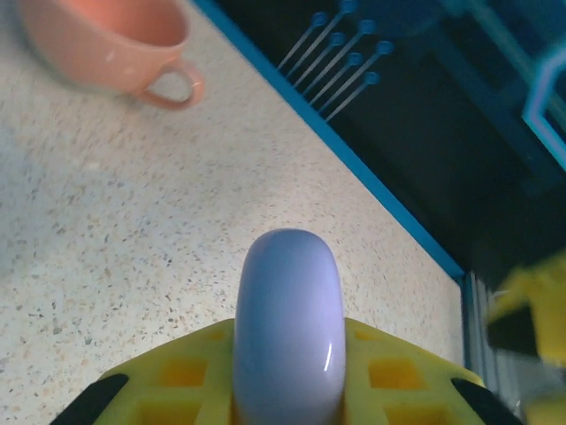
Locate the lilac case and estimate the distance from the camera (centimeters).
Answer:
(287, 328), 5.7 centimeters

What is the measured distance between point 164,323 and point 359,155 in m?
0.425

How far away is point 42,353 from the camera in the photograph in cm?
18.1

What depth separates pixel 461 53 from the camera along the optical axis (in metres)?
0.438

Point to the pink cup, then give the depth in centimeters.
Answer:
[107,41], 22.2 centimeters

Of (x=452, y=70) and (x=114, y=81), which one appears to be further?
(x=452, y=70)

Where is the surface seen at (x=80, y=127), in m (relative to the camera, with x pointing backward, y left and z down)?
(-0.263, 0.155, -0.065)

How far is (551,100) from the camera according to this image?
16.89 inches

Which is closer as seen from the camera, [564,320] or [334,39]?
[564,320]

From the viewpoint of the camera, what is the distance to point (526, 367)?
0.543 metres

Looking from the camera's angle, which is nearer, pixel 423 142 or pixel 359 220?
pixel 359 220

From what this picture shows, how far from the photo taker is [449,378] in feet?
0.203

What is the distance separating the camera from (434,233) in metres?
0.584

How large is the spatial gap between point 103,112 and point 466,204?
0.512 meters

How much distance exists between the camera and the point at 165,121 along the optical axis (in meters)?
0.322

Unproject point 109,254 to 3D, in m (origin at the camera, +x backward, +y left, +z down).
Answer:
(-0.229, 0.116, 0.028)

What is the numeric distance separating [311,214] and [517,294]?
0.248 m

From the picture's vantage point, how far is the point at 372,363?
0.221 ft

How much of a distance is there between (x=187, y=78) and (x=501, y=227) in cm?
51.4
